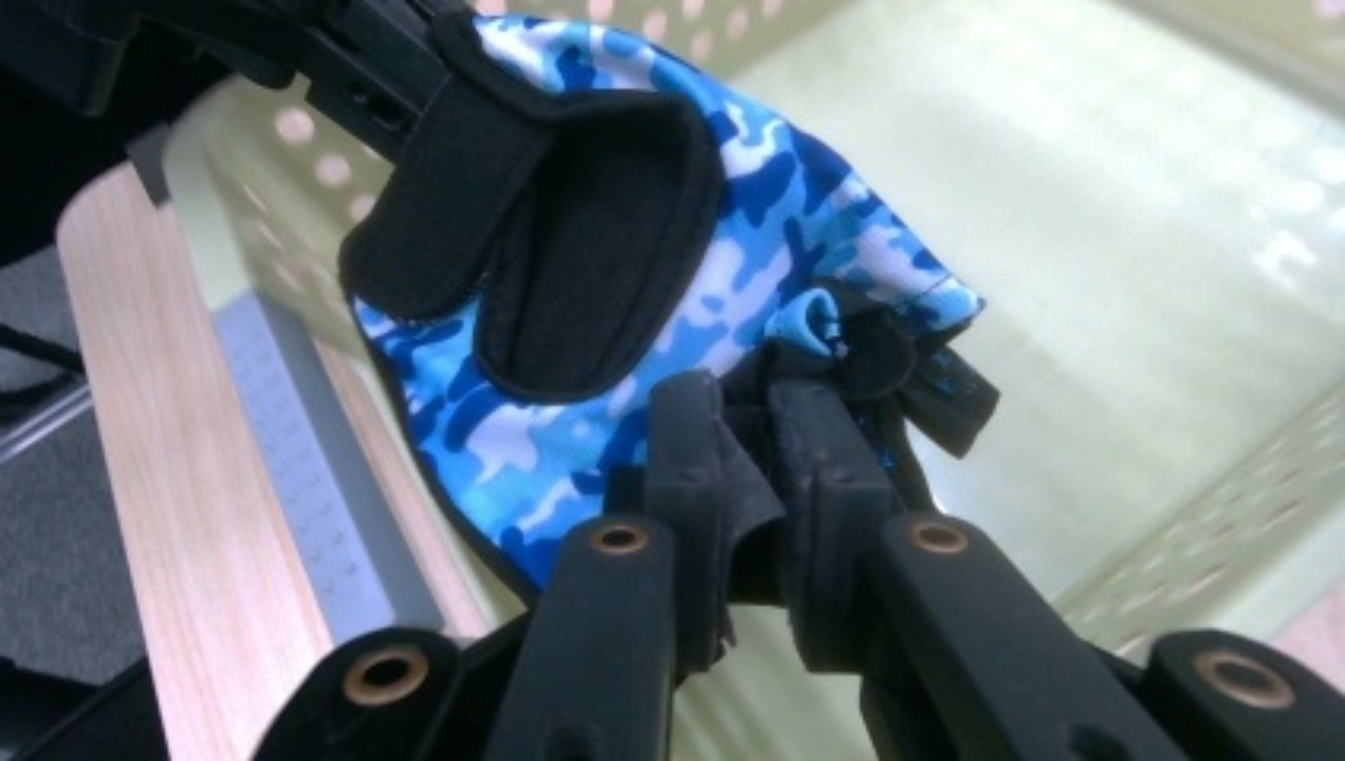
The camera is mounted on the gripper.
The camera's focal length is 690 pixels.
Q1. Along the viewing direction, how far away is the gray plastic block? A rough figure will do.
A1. 4 inches.

